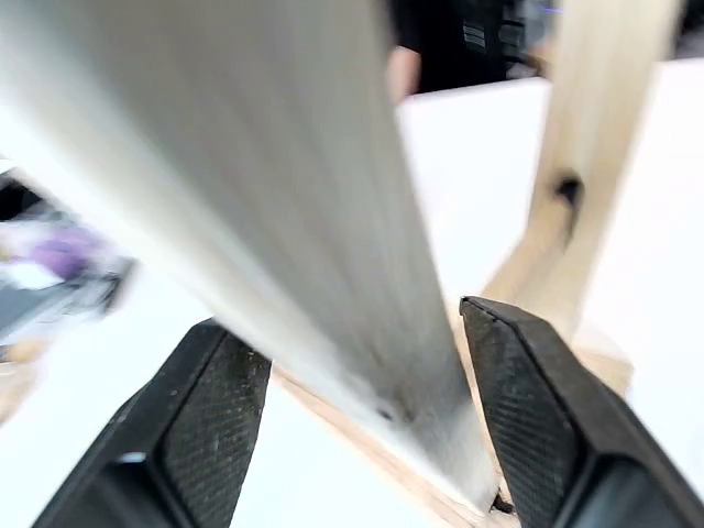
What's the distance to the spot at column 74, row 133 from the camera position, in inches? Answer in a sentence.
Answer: Relative to the camera, the spot at column 74, row 133 sits at a depth of 1.5 inches.
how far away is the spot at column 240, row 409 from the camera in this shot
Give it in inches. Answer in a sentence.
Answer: The depth of the spot at column 240, row 409 is 2.8 inches.
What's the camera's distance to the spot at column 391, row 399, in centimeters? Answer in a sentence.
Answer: Relative to the camera, the spot at column 391, row 399 sits at a depth of 7.2 centimeters.
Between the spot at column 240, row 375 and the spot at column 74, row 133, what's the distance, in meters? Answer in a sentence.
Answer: The distance of the spot at column 240, row 375 from the spot at column 74, row 133 is about 0.050 meters.
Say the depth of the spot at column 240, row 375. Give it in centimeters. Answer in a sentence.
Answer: The distance from the camera to the spot at column 240, row 375 is 7.1 centimeters.
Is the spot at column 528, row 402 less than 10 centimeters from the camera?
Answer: yes
